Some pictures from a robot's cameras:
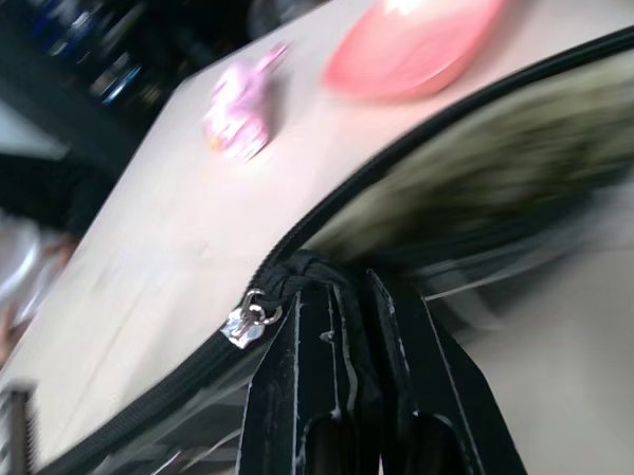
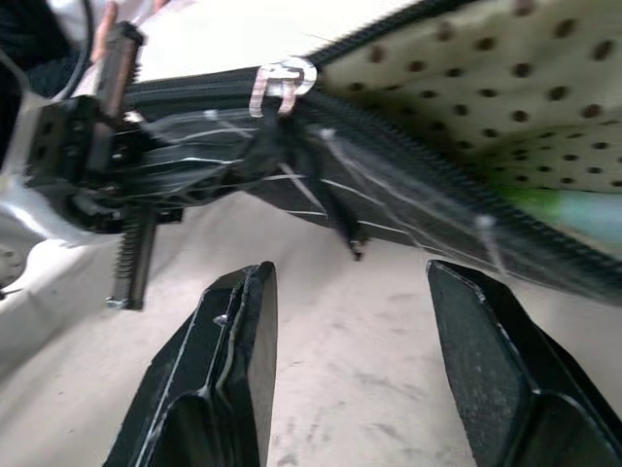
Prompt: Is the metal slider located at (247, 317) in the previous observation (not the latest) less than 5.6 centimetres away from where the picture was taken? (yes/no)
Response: No

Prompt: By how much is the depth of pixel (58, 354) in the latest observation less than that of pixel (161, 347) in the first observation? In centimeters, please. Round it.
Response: 10 centimetres

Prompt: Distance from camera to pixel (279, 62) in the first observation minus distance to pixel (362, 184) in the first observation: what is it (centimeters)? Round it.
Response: ~42 centimetres

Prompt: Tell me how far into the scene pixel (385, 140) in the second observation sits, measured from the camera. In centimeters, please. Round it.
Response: ~8 centimetres

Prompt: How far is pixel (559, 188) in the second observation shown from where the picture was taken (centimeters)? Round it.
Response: ~9 centimetres

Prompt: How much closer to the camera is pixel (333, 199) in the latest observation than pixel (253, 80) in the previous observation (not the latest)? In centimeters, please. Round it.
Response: 30 centimetres

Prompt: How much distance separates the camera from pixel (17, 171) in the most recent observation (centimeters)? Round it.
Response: ~14 centimetres

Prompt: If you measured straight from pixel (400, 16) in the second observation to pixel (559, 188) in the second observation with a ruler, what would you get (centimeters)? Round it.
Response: ~6 centimetres

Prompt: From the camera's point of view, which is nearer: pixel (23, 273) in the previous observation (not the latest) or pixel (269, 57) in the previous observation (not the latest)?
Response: Pixel (269, 57) in the previous observation (not the latest)

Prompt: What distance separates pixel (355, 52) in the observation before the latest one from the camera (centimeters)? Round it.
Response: ~38 centimetres

